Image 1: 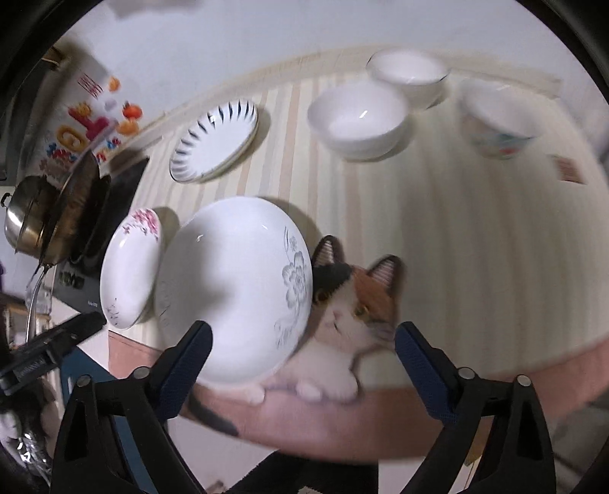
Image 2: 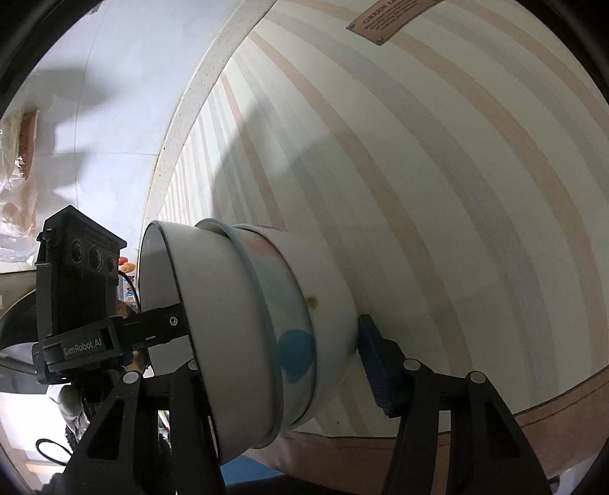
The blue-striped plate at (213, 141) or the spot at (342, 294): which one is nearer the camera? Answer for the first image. spot at (342, 294)
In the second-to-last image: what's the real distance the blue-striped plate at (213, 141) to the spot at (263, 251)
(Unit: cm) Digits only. 26.2
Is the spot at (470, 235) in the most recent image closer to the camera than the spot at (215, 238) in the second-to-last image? yes
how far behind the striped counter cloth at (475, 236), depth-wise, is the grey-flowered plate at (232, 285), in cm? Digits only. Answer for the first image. 6.8
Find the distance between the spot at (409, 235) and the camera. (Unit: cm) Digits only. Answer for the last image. 10.8
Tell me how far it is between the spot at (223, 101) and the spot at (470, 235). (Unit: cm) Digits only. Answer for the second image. 31.0
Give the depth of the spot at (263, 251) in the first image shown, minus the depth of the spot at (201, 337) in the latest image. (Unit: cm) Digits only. 19.4
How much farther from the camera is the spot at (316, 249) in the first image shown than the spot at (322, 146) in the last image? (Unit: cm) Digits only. 10.2
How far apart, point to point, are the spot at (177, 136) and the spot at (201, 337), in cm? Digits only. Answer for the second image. 41.6
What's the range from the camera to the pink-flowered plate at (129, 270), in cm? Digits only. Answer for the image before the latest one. 34.4
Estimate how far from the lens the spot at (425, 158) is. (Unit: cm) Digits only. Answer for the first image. 23.7
